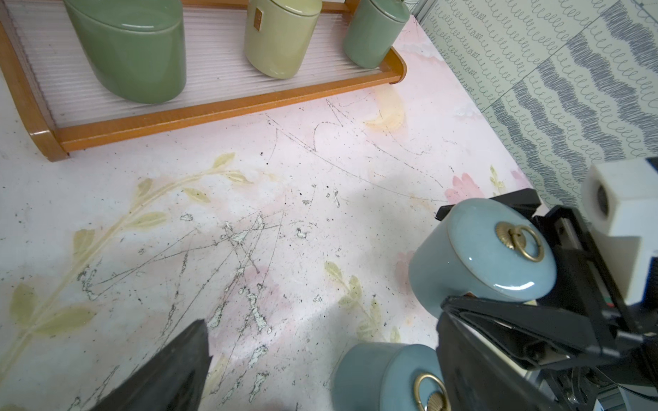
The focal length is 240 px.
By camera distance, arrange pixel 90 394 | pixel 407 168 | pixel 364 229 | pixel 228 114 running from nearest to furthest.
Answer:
1. pixel 90 394
2. pixel 228 114
3. pixel 364 229
4. pixel 407 168

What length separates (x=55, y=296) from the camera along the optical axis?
16.3 centimetres

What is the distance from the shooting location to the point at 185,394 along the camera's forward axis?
8.2 centimetres

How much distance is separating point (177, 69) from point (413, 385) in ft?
1.009

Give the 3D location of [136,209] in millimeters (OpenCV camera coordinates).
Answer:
(-167, 3, 203)

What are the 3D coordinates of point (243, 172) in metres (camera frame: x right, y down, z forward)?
(-0.095, -0.034, 0.259)

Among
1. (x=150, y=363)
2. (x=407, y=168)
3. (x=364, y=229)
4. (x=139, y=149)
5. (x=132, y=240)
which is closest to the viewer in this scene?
(x=150, y=363)

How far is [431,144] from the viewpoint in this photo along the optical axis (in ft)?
1.441

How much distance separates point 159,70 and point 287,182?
0.152 meters

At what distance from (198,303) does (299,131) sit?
219mm

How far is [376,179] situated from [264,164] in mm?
160

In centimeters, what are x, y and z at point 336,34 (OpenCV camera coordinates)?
(1.3, -30.0, 43.5)

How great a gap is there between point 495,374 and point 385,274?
22.3cm

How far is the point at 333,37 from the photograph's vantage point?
16.82 inches

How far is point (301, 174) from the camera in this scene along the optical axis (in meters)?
0.291

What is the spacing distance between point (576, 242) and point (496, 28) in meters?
0.638

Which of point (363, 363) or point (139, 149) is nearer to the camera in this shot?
point (363, 363)

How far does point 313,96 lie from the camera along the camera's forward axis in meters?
0.323

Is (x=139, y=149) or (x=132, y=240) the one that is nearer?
(x=132, y=240)

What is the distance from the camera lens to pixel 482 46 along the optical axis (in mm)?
622

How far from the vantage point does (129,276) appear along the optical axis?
18.4 cm

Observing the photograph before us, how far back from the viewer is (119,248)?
18.8 cm

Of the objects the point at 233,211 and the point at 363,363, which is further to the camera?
the point at 233,211
